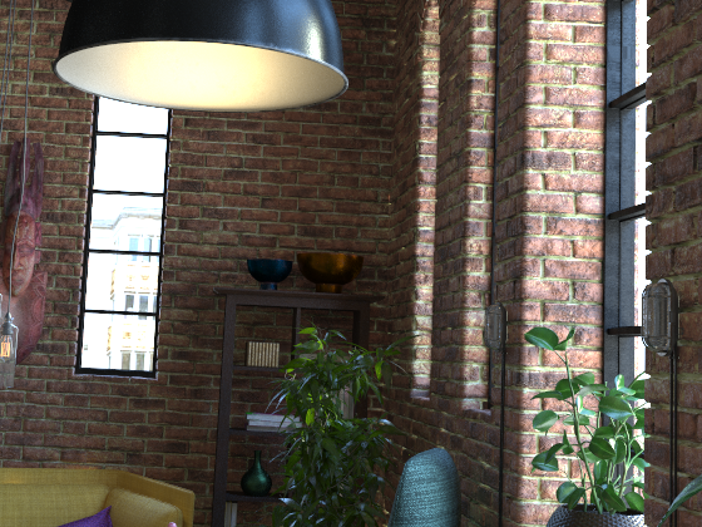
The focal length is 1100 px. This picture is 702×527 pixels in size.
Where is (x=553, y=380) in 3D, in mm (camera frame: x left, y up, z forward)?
(-592, -343, 3376)

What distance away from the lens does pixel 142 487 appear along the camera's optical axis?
17.1ft

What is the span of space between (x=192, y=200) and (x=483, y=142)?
1.93 m

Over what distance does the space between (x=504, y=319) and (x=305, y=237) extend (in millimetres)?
2296

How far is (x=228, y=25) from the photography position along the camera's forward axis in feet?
5.62

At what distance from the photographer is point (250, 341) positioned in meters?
5.26

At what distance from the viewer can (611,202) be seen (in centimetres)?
343

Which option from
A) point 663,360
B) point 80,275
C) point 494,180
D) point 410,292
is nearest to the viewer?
point 663,360

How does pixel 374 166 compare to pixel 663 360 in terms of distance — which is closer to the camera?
pixel 663 360

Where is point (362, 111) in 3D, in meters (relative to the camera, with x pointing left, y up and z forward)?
(-0.06, 0.79, 5.76)

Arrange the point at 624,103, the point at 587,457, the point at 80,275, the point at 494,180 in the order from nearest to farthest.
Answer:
the point at 587,457
the point at 624,103
the point at 494,180
the point at 80,275

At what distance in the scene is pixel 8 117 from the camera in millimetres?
5490

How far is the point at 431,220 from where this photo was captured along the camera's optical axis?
5057mm

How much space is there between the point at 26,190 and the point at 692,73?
386cm

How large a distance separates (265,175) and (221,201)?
10.4 inches

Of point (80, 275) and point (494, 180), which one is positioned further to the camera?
point (80, 275)

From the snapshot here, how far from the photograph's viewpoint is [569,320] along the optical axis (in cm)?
340

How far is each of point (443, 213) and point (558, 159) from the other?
1082 mm

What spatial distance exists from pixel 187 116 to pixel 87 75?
3.61 meters

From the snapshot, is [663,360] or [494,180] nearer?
[663,360]

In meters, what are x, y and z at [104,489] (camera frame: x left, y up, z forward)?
(1.19, -1.09, 5.30)

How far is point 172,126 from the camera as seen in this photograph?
18.4ft

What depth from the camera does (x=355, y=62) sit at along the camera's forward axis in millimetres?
5760
